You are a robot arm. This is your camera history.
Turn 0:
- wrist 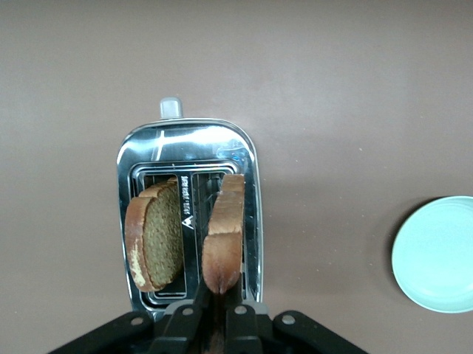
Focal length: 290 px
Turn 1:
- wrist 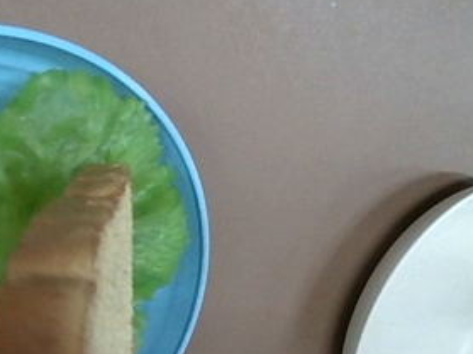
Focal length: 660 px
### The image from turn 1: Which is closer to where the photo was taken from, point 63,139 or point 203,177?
point 63,139

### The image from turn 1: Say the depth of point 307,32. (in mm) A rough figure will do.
about 321 millimeters

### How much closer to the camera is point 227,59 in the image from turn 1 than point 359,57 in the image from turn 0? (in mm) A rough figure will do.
150 millimeters

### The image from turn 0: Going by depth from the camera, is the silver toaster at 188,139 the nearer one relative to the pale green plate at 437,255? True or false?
true

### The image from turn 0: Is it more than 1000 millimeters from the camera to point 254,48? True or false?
false

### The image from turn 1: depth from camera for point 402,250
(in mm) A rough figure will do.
about 379 millimeters

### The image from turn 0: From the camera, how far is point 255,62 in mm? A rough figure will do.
about 456 millimeters

